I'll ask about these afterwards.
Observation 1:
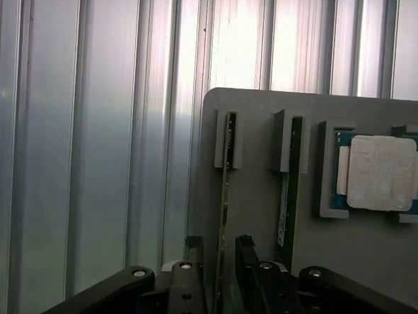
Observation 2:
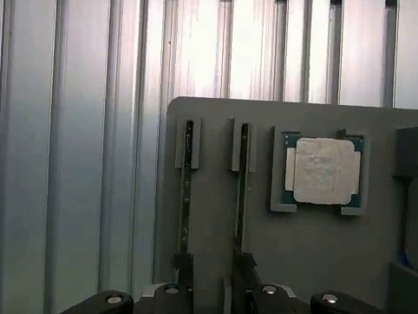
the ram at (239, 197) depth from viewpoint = 8.8 inches
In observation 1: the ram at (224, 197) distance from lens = 6.1 inches
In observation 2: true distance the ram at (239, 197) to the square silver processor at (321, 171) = 2.2 inches
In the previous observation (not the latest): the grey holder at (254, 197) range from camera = 6.8 inches
